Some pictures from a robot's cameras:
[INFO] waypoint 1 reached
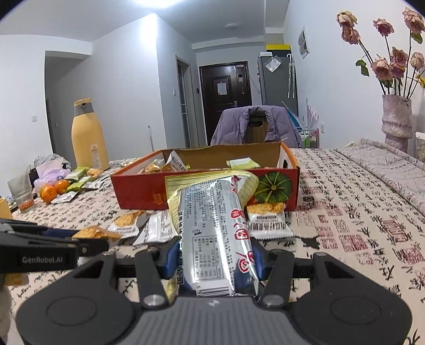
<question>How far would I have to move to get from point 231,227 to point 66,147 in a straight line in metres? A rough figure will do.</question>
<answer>4.4</answer>
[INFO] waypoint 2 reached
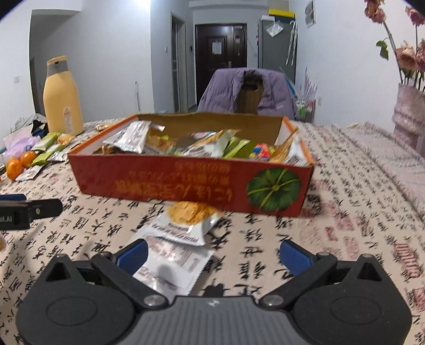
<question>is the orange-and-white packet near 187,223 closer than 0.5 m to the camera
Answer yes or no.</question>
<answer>Yes.</answer>
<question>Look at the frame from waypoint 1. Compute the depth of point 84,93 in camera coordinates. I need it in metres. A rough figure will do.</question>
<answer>2.9</answer>
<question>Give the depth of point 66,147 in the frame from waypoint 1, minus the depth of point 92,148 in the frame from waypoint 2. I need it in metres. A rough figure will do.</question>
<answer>3.0</answer>
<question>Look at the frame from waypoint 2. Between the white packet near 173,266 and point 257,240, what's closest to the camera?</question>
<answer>white packet near 173,266</answer>
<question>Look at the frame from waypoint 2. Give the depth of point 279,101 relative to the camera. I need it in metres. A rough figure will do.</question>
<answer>1.1</answer>
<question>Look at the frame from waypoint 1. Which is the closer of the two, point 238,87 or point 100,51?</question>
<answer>point 100,51</answer>
